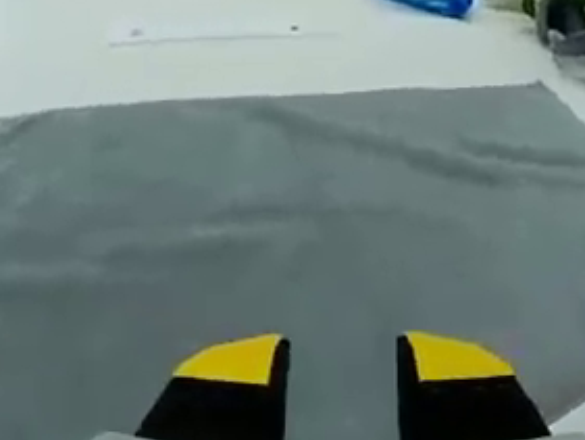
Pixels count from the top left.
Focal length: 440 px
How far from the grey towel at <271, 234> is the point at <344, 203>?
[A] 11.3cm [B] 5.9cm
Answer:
[B] 5.9cm
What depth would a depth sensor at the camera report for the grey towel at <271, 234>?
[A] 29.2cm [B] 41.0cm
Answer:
[A] 29.2cm
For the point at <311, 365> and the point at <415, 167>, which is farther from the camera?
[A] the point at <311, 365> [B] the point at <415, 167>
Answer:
[B] the point at <415, 167>
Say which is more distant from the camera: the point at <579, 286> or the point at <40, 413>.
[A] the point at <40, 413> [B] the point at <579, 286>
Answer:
[B] the point at <579, 286>
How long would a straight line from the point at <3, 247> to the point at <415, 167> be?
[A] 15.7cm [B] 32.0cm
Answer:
[B] 32.0cm
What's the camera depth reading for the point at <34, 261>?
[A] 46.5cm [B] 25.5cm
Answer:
[B] 25.5cm
